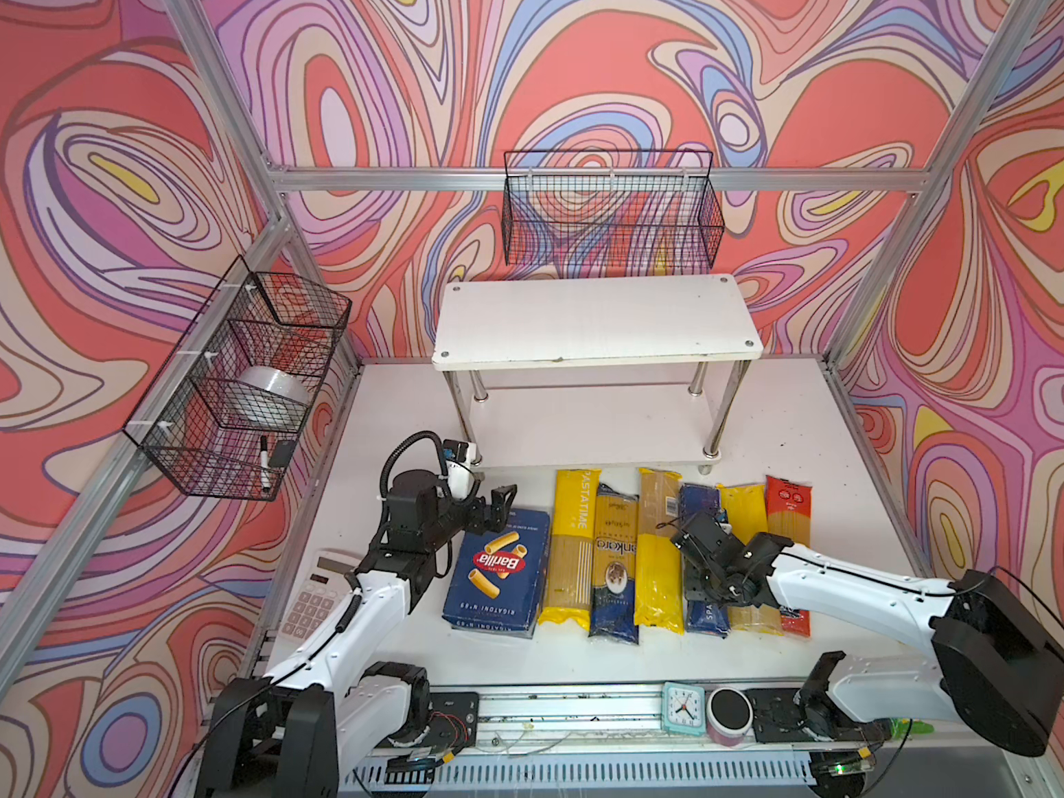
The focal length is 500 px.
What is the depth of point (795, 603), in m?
0.58
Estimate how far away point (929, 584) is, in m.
0.48
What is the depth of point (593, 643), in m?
0.80
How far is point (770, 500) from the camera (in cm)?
98.1
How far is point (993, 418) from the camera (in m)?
0.80
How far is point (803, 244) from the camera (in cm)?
106.1
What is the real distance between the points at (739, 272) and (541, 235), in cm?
44.3
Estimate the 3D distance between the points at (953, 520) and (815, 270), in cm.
56.7
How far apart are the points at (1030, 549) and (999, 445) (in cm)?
15.7
